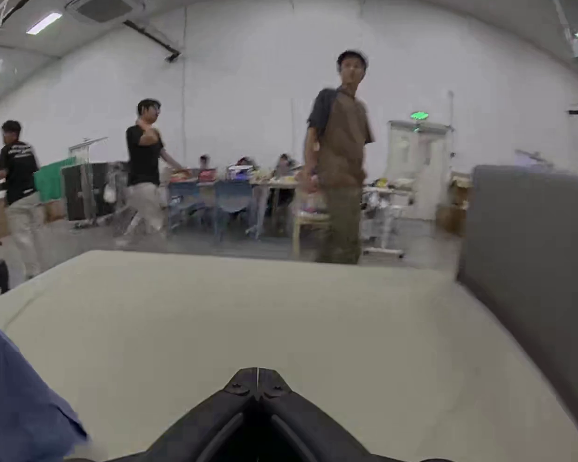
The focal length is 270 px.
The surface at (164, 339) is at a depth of 62 centimetres.
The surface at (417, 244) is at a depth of 398 centimetres.
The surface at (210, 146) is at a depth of 588 centimetres.
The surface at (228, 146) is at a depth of 586 centimetres.
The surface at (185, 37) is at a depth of 530 centimetres.
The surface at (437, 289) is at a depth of 101 centimetres.
